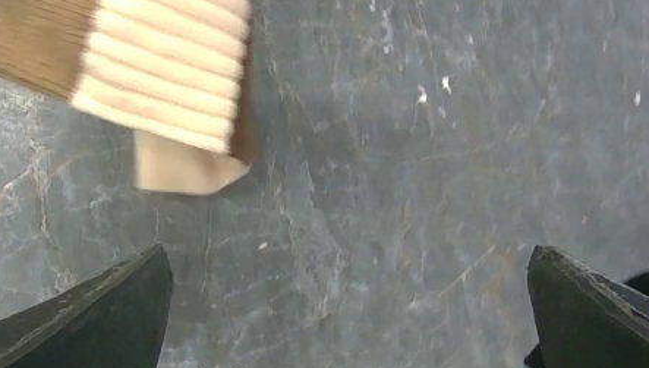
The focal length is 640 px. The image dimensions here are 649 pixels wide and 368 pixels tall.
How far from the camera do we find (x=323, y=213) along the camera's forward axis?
39.7cm

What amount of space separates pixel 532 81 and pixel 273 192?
238mm

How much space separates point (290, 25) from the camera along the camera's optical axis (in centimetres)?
41.5

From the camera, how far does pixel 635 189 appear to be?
516mm

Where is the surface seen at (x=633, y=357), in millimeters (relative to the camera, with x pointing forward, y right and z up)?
(92, 46, -26)

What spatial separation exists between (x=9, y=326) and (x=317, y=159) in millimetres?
310

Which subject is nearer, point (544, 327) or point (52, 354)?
point (52, 354)

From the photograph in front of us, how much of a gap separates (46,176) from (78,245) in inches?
1.57

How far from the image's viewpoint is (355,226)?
404mm

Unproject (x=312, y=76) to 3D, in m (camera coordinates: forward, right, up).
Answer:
(0.413, -0.007, 0.069)

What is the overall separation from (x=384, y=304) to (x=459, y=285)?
60 millimetres

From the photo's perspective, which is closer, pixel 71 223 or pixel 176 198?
pixel 71 223

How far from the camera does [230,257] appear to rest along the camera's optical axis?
1.208ft

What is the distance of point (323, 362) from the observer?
0.377 meters

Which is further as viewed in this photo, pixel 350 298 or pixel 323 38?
pixel 323 38

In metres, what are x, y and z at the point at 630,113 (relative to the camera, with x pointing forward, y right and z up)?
(0.532, 0.265, 0.061)

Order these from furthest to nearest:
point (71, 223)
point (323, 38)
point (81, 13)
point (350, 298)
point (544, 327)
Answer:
point (323, 38) → point (350, 298) → point (71, 223) → point (81, 13) → point (544, 327)

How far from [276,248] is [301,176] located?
0.048 metres

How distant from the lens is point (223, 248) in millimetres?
368

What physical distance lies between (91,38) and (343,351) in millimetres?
264

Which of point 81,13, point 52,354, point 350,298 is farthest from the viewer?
point 350,298

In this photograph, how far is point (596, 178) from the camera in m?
0.500

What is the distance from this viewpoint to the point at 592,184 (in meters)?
0.497
